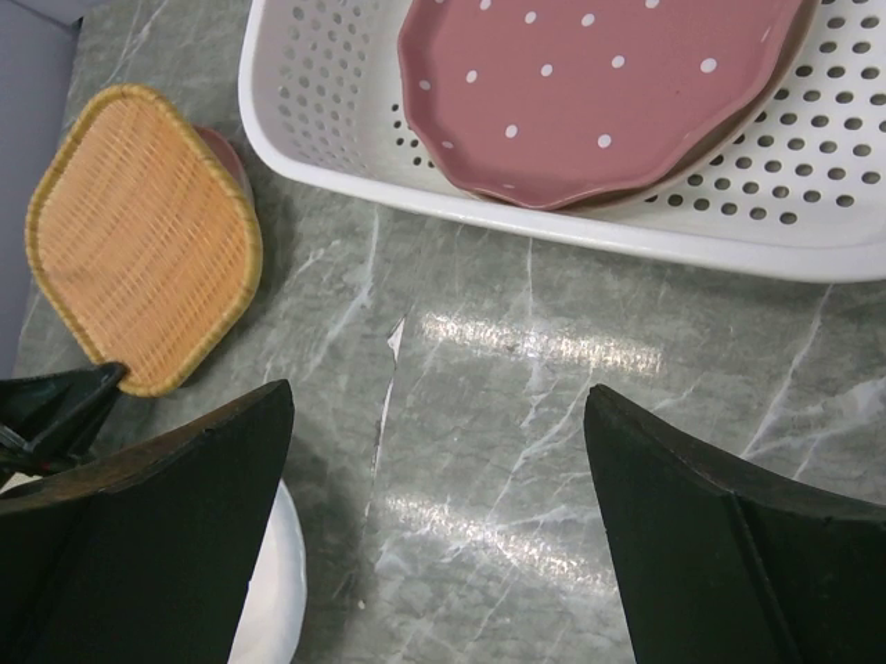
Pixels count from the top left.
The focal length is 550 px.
Input: If the image were flipped top to bottom before planning, on which side, right or left, would the white plastic lattice bin located at (x=789, y=206) appear?
Output: Right
Input: Scanning the photo from its left edge to its right, does the centre come after or before the white plastic lattice bin located at (x=789, y=206)?
Output: Before
